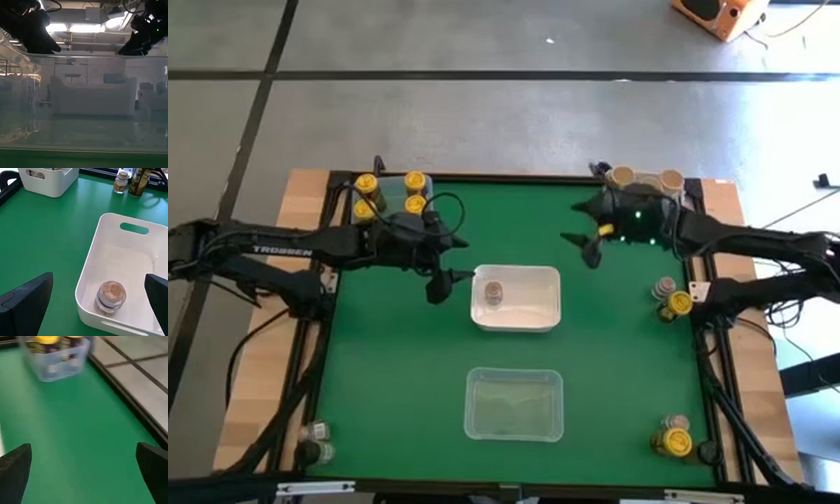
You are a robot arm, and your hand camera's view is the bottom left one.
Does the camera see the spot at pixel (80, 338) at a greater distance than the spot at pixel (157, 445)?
yes
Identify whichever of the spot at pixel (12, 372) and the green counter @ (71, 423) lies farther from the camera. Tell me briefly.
The spot at pixel (12, 372) is deeper.
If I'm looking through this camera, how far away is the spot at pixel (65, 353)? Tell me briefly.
The depth is 16.1 inches.
